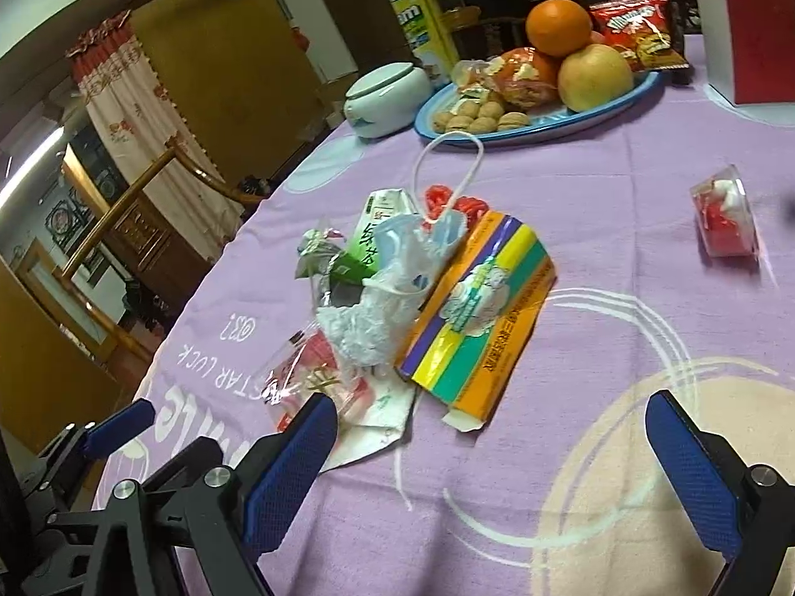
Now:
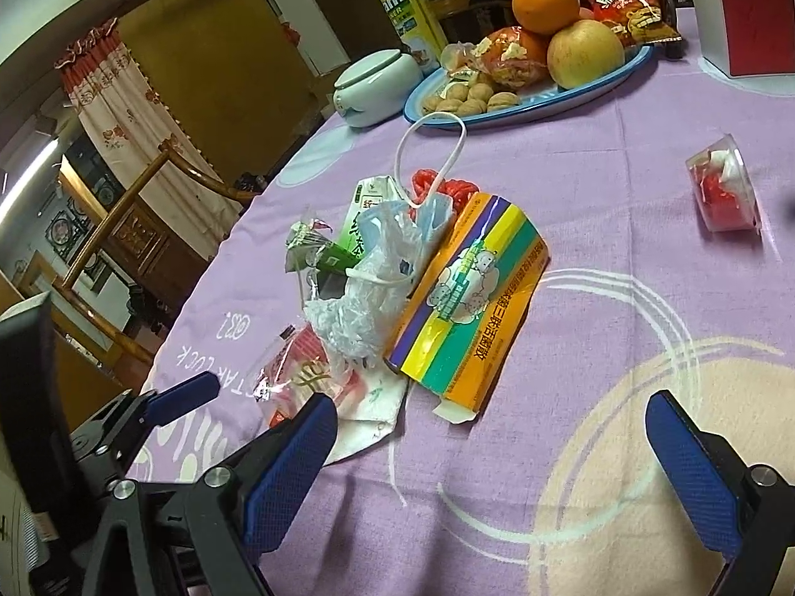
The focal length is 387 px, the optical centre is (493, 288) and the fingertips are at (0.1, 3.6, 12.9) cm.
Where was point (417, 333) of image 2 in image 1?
[429, 344]
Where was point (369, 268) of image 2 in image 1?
[386, 279]
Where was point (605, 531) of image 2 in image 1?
[605, 536]
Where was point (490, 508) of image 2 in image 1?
[495, 513]
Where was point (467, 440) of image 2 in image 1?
[474, 447]
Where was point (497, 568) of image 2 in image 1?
[502, 570]
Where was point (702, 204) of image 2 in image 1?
[704, 231]
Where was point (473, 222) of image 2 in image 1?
[486, 239]
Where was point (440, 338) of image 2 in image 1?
[451, 349]
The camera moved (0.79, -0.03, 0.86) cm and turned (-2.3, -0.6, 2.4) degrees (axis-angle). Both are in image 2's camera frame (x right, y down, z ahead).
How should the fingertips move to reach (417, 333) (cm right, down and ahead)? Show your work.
Same point in image 1: (429, 344)
Lens distortion: small
With the camera's turn undone = (429, 344) rotated by (2.3, 0.6, -2.4) degrees = (436, 331)
Parallax in x = 436 - 417 = 19 px
Pixels from centre = 436 - 493 = -57 px
Depth = (focal length × move right - pixels from centre × move ahead) / parallax = (387 × 0.79 - (-57) × 0.86) / 19 = (305.73 - (-49.02)) / 19 = 354.75 / 19 = 18.7 cm
Right of the camera = (x - centre x) × depth / focal length = (417 - 493) × 18.7 / 387 = -3.7 cm
Down from the camera = (y - centre y) × depth / focal length = (333 - 288) × 18.7 / 387 = 2.2 cm
From the fingertips = (right, down, depth) - fingertips = (-3.7, 2.2, 18.7) - (0.1, 3.6, 12.9) = (-3.8, -1.4, 5.8) cm
If I closed now, would that point be between the fingertips? no
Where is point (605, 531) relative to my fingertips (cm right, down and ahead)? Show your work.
Same point in image 1: (605, 536)
Lens distortion: too large to triangulate
Estimated depth ≈ 12.4 cm
Right of the camera ≈ 4.4 cm
Down from the camera ≈ 9.5 cm
From the fingertips = (right, down, depth) - fingertips = (4.4, 9.5, 12.4) - (0.1, 3.6, 12.9) = (4.3, 5.9, -0.5) cm
If I closed now, would that point be between the fingertips? no
